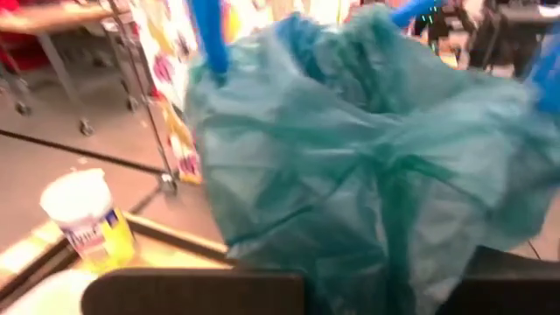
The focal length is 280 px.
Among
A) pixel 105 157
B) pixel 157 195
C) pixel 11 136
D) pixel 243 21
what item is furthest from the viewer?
pixel 11 136

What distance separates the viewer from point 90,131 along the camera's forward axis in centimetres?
273.5

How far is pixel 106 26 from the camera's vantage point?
9.543 ft

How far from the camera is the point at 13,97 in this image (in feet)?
10.21

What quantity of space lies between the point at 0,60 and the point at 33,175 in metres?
1.95

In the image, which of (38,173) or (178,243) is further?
(38,173)

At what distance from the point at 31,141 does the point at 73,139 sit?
0.40m

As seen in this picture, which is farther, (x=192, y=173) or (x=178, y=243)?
(x=192, y=173)

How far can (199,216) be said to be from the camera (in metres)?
1.82

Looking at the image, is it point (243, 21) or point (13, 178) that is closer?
point (243, 21)

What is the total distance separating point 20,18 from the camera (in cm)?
253.7

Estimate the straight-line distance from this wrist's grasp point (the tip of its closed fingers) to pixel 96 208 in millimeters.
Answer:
572

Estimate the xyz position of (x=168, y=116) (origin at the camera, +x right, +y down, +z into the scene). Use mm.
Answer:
(-619, -233, 1553)

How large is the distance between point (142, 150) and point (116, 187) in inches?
18.39

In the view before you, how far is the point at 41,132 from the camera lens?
275.1cm

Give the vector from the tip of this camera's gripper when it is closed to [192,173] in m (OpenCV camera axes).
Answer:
(-0.564, 0.071, 1.650)

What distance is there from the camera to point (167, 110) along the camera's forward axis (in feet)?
5.01

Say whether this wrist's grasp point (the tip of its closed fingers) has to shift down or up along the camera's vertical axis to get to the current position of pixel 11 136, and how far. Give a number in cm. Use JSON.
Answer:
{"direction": "up", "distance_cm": 24.5}

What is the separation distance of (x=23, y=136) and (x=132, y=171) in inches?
57.20

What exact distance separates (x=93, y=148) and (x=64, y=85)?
666 millimetres

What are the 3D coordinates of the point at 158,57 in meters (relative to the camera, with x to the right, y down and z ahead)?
(-0.586, -0.488, 1.349)

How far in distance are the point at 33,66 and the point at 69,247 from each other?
3.63 meters

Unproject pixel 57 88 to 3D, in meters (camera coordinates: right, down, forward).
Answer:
(-2.869, -0.903, 3.596)

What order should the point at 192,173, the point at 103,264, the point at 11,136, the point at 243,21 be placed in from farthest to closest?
the point at 11,136, the point at 192,173, the point at 243,21, the point at 103,264

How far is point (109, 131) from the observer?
2730 mm

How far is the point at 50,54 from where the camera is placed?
2459 mm
